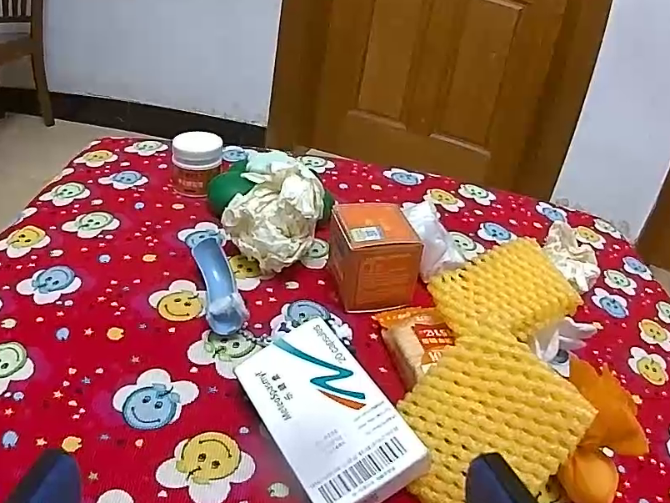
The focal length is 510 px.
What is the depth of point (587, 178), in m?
1.364
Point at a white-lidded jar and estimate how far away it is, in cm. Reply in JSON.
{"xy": [197, 152], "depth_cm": 37.5}
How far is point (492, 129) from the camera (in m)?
1.586
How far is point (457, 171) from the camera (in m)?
1.716
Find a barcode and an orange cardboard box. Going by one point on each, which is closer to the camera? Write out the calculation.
Barcode: at (377, 460), depth ≈ 19.1 cm
Orange cardboard box: at (372, 242), depth ≈ 27.6 cm
Comparison: 19.1 < 27.6
Closer to the camera: barcode
